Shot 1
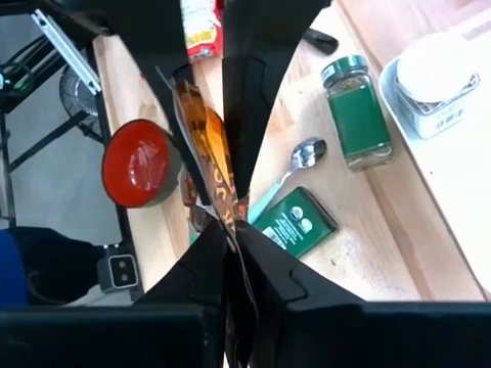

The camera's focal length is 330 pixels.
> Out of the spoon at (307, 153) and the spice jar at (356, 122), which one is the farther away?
It would be the spoon.
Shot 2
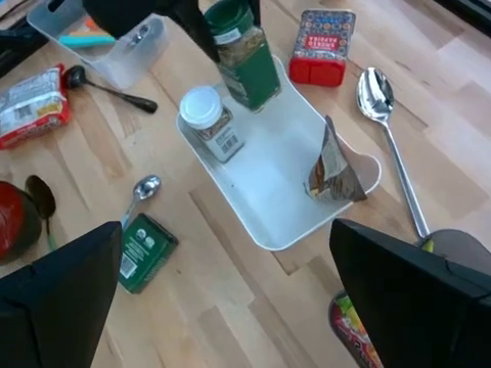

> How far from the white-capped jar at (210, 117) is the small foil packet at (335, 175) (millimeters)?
Just about 136 mm.
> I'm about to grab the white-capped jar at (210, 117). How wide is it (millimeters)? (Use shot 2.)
That'd be about 42 mm.
